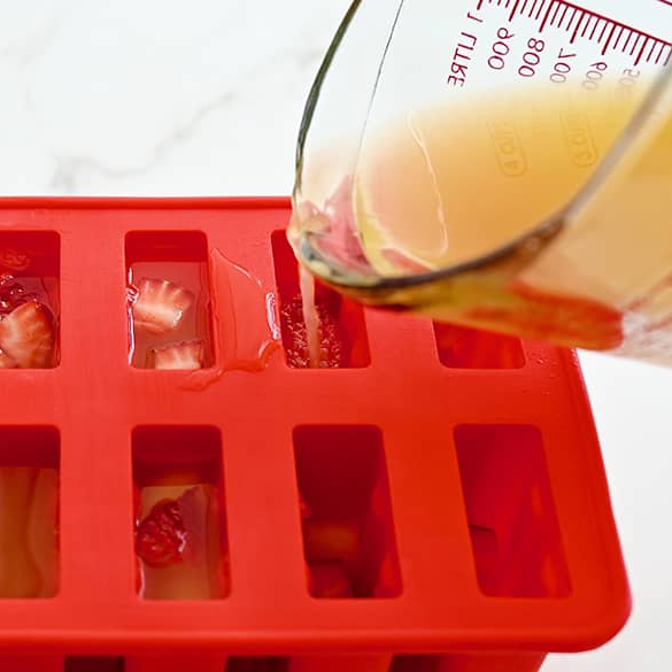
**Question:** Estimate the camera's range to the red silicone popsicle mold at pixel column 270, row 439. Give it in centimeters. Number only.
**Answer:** 49.6

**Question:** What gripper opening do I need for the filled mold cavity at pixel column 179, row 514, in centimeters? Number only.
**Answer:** 2.2

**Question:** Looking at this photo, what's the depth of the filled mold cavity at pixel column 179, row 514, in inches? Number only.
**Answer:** 19.9

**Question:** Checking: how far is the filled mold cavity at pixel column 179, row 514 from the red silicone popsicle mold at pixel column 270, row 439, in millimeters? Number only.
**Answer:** 29

